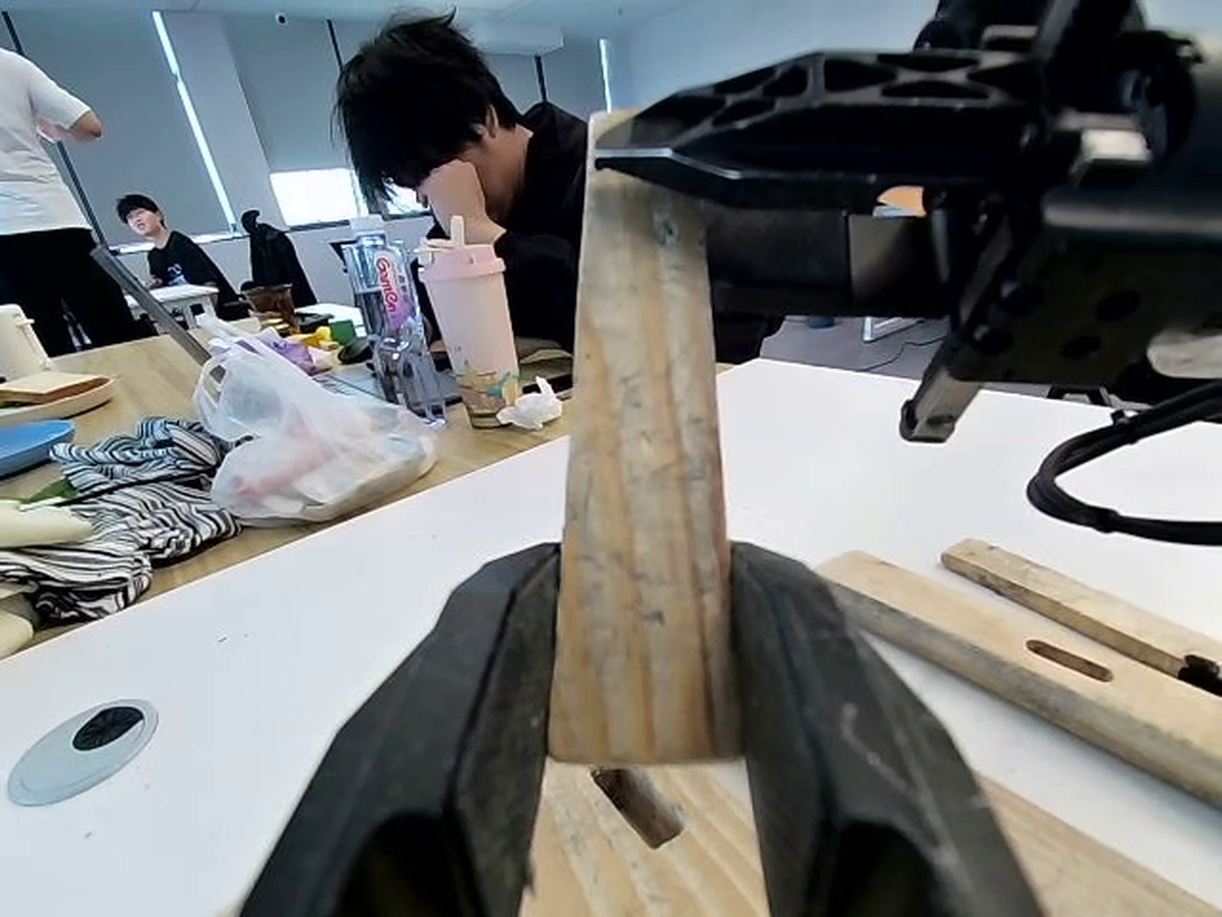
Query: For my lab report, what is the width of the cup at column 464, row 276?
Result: 0.079 meters
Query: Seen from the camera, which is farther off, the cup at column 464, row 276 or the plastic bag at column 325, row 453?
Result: the cup
